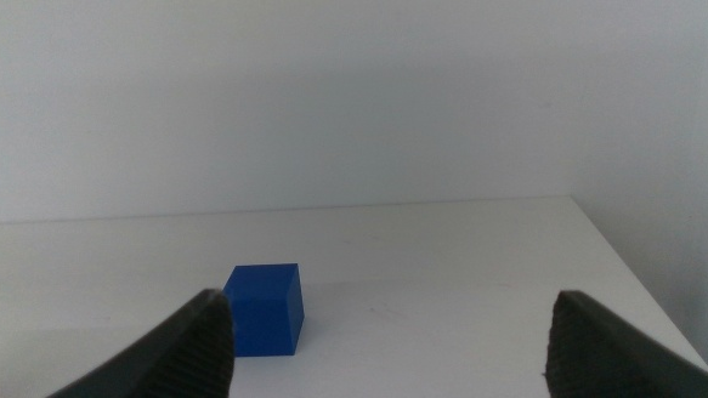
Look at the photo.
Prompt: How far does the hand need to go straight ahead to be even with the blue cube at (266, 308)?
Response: 0.238 meters

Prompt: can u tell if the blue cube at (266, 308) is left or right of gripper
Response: left

